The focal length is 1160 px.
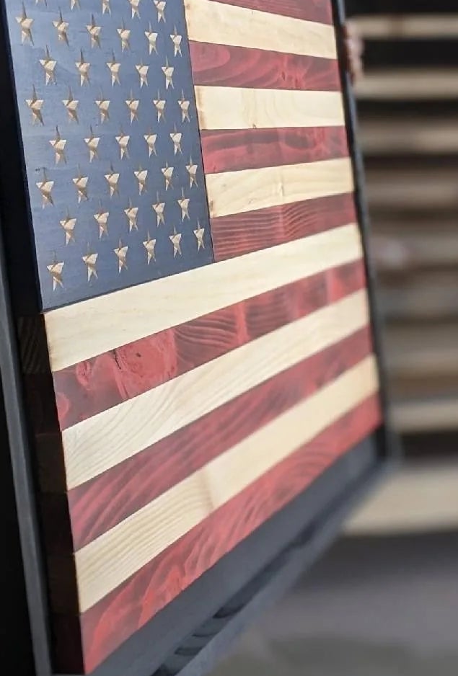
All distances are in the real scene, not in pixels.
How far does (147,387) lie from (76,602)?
180 mm

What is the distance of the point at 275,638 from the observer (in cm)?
229

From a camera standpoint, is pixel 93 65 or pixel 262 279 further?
pixel 262 279

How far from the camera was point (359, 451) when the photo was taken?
1461 millimetres

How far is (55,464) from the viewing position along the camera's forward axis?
31.7 inches

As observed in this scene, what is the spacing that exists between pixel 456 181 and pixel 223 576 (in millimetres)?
1386

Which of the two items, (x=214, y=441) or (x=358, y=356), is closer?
(x=214, y=441)

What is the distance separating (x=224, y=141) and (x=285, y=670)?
1359 mm

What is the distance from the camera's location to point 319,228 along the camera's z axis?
1.31 meters

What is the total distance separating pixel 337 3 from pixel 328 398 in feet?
1.55

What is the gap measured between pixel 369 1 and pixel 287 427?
1.42 m

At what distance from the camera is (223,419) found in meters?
1.06

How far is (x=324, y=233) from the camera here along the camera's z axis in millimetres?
1322

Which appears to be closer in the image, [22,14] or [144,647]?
[22,14]

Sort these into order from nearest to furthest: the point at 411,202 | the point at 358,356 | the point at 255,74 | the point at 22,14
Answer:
the point at 22,14, the point at 255,74, the point at 358,356, the point at 411,202

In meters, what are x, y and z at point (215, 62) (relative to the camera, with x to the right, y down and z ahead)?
(-0.01, -0.25, 1.05)

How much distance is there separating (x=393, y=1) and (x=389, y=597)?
4.02 feet

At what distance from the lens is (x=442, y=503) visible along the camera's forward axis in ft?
7.83

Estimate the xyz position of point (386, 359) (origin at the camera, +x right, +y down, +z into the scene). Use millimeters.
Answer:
(300, 39, 2268)

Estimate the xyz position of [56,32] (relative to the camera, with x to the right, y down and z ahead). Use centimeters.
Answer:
(-12, -22, 82)

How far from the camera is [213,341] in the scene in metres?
1.04

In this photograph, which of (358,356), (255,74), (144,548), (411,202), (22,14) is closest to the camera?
(22,14)

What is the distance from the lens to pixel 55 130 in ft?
2.67
